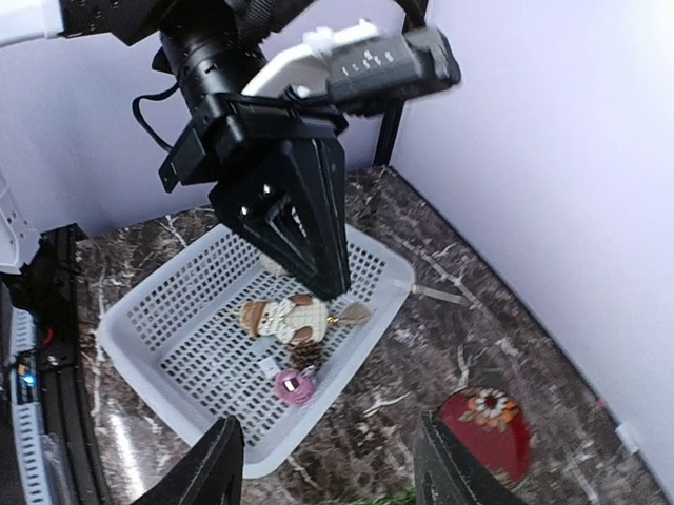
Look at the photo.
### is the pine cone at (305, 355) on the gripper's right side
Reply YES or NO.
NO

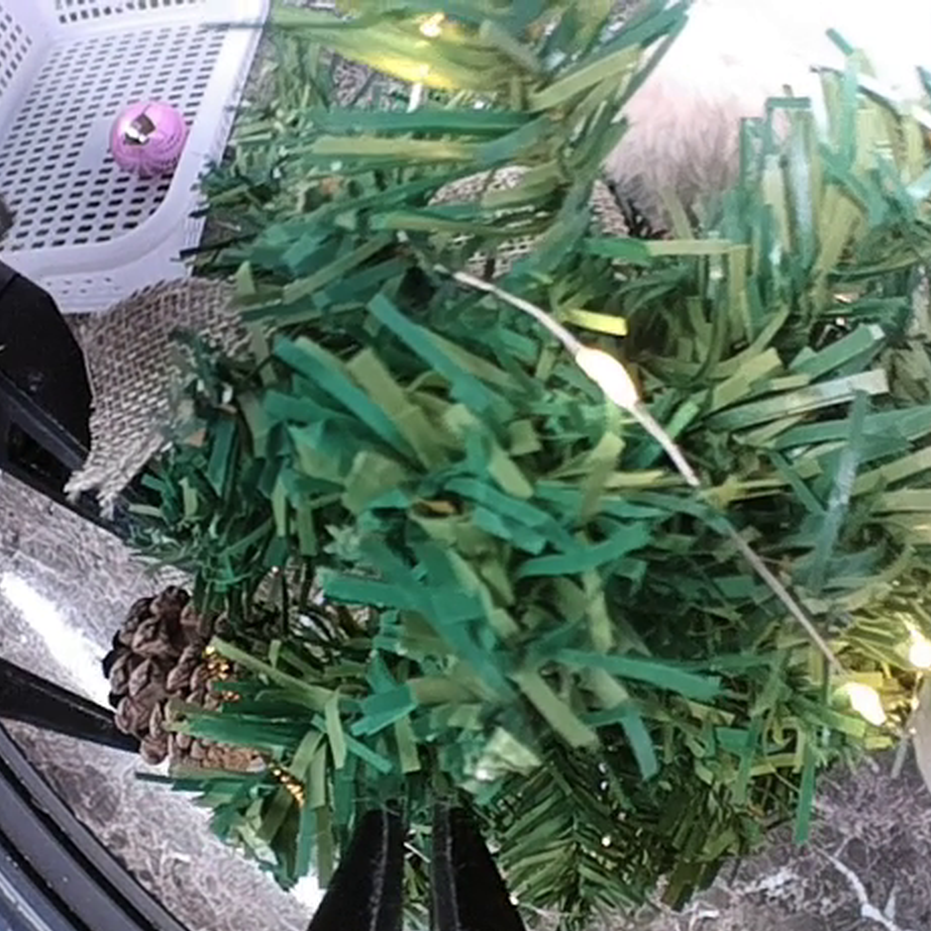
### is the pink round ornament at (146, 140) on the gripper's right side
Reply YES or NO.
NO

